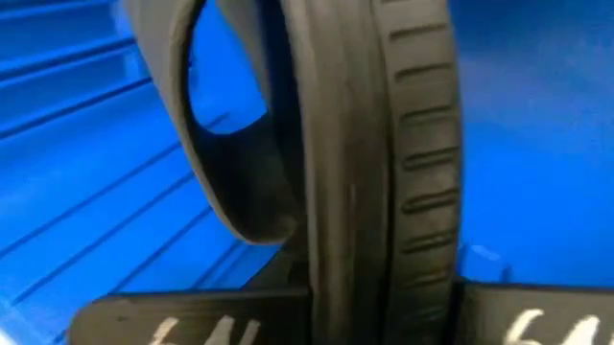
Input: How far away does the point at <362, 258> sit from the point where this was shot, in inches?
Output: That's 2.2 inches.
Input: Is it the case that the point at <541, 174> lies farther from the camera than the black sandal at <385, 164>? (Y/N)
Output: Y.
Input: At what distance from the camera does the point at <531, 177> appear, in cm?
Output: About 18.1 centimeters from the camera.
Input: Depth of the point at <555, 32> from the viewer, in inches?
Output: Maybe 5.5 inches.
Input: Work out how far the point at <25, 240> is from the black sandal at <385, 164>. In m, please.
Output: About 0.218 meters.
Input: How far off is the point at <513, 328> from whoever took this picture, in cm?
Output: Looks like 3.6 centimeters.
